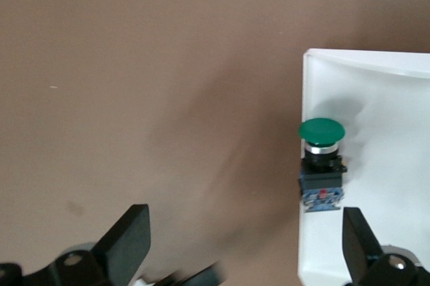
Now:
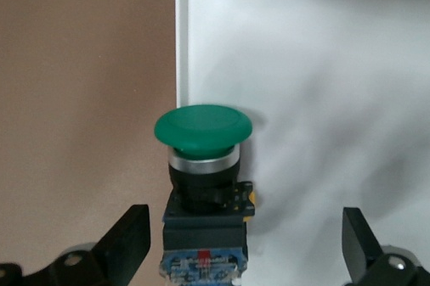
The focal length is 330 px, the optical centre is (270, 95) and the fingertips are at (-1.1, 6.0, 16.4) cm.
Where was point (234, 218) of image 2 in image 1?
[337, 174]
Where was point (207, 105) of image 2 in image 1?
[320, 118]
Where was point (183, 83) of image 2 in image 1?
[306, 105]
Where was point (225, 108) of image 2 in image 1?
[329, 120]
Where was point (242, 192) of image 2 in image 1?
[339, 160]
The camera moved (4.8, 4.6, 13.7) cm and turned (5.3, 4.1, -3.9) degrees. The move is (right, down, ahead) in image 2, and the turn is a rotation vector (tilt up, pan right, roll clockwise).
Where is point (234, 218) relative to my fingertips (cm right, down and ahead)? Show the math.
Same point in image 1: (337, 174)
Lens distortion: small
Corrected for the turn = (337, 174) rotated by (-5.3, -4.1, 3.9) degrees = (308, 210)
Parallax in x = 308 − 234 = 74 px
Pixels from centre = 308 − 270 = 38 px
Depth = (focal length × move right − pixels from centre × move ahead) ÷ parallax = (330 × 4.8 − 38 × 13.7) ÷ 74 = (1584 − 520.6) ÷ 74 = 1063.4 ÷ 74 = 14.4 cm
Right of the camera = (x − centre x) × depth ÷ focal length = (234 − 270) × 14.4 ÷ 330 = -1.6 cm
Down from the camera = (y − centre y) × depth ÷ focal length = (218 − 95) × 14.4 ÷ 330 = 5.4 cm
From the fingertips = (right, down, depth) − fingertips = (-1.6, 5.4, 14.4) − (-1.1, 6.0, 16.4) = (-0.5, -0.6, -2.0) cm
Between the fingers? yes
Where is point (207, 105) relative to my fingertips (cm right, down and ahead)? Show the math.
Same point in image 1: (320, 118)
Lens distortion: small
Corrected for the turn = (320, 118) rotated by (-5.3, -4.1, 3.9) degrees = (294, 151)
Parallax in x = 294 − 207 = 87 px
Pixels from centre = 294 − 270 = 24 px
Depth = (focal length × move right − pixels from centre × move ahead) ÷ parallax = (330 × 4.8 − 24 × 13.7) ÷ 87 = (1584 − 328.8) ÷ 87 = 1255.2 ÷ 87 = 14.4 cm
Right of the camera = (x − centre x) × depth ÷ focal length = (207 − 270) × 14.4 ÷ 330 = -2.7 cm
Down from the camera = (y − centre y) × depth ÷ focal length = (105 − 95) × 14.4 ÷ 330 = 0.4 cm
From the fingertips = (right, down, depth) − fingertips = (-2.7, 0.4, 14.4) − (-1.1, 6.0, 16.4) = (-1.6, -5.6, -2.0) cm
Between the fingers? no
